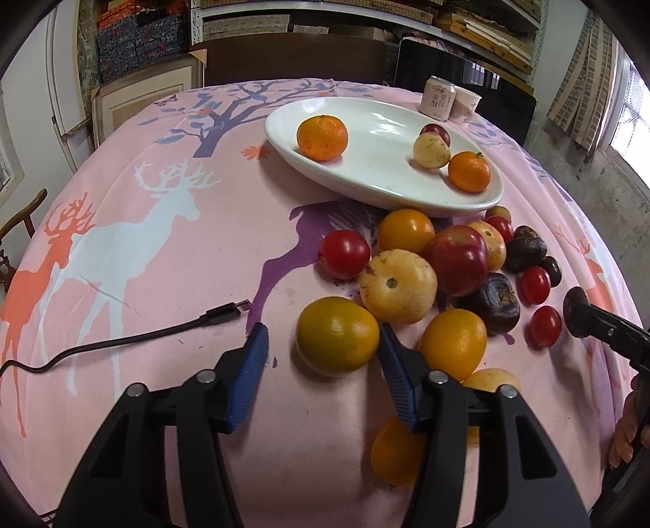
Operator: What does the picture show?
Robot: It shows a gripper over a table with assorted fruit and vegetables, some on a white plate and most loose on a printed pink cloth.
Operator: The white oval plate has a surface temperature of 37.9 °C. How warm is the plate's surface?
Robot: The plate's surface is at 37.9 °C.
Operator: What's the distance to the white oval plate seen at (366, 195) from the camera position? Tell me briefly.
Robot: About 15.7 cm from the camera.
Operator: Distance from the white oval plate seen at (366, 195) to the yellow-green orange seen at (337, 341)? Tell me briefly.
Robot: The distance is about 9.9 cm.
Operator: Say how much deeper the drink can seen at (439, 100) sits than the yellow-green orange seen at (337, 341). Tell me briefly.
Robot: The drink can seen at (439, 100) is 27.6 cm farther back.
Operator: the depth at the point seen at (465, 104)? Tell me briefly.
Robot: Estimated at 37.8 cm.
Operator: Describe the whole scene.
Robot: A round table with a pink cloth printed with deer and trees holds a white oval plate and a pile of fruit and vegetables. Black gripper jaws with blue pads reach in from the bottom, and a black cable lies on the left. Shelves with boxes and a curtained window are in the background.
